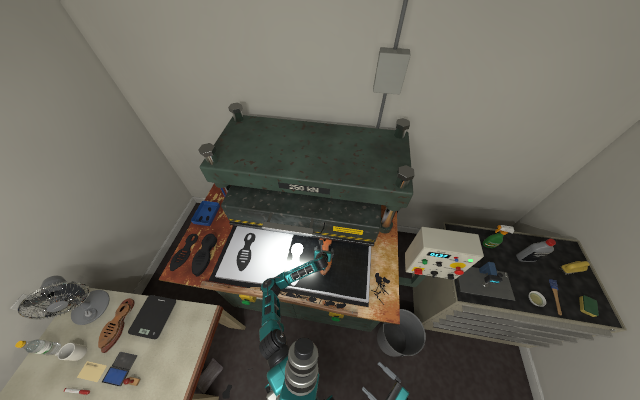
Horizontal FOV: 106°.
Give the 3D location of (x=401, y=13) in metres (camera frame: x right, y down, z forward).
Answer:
(0.396, -0.905, 1.179)

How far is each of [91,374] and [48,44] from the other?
188.4 cm

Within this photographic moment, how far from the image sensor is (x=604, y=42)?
115.7cm

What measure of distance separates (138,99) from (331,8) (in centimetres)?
162.4

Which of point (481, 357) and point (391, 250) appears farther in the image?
point (481, 357)

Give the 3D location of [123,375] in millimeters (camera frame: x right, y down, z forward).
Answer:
(-1074, 959, 1328)

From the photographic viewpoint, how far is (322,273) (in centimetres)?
142.8

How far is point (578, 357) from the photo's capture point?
61.37 inches

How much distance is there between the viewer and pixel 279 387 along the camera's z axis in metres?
0.87

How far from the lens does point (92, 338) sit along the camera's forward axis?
144.9cm

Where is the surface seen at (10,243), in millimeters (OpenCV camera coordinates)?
(-1720, 242, 1350)

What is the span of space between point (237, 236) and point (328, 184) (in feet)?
2.39

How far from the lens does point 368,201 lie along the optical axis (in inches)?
54.49

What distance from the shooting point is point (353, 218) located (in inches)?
53.49

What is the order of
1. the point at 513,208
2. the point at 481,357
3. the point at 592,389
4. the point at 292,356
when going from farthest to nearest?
the point at 513,208, the point at 481,357, the point at 592,389, the point at 292,356

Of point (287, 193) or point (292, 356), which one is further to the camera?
point (287, 193)

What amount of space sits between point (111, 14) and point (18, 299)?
1.75m

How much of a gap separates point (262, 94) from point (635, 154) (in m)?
2.27

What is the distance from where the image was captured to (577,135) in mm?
1532

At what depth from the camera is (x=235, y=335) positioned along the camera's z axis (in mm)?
2092

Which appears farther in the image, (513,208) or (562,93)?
(513,208)

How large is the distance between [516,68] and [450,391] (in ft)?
7.35

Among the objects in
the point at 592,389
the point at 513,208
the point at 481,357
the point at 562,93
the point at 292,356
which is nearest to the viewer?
the point at 292,356
